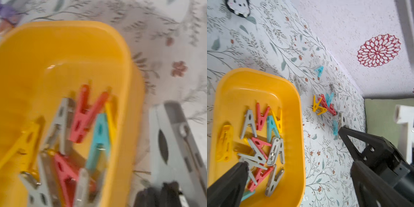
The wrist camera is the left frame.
<question>i need the depth for the grey clothespin at <185, 174>
I need it in inches.</question>
<answer>3.4 inches</answer>
<question>i need the depth for the spot at pixel <204, 49>
I need it in inches.</question>
<answer>8.9 inches</answer>
<question>i need the depth for the spot at pixel <100, 155>
I need it in inches.</question>
<answer>10.0 inches</answer>
<question>i need the depth for the spot at pixel <204, 47>
I need it in inches.</question>
<answer>9.0 inches</answer>
<question>i need the depth for the spot at pixel <25, 122>
I need it in inches.</question>
<answer>12.2 inches</answer>
<question>i need the depth for the spot at pixel <74, 76>
I need it in inches.</question>
<answer>11.6 inches</answer>
<question>What depth would a depth sensor at the camera report for the spot at pixel <156, 22>? I need it in inches.</question>
<answer>10.3 inches</answer>
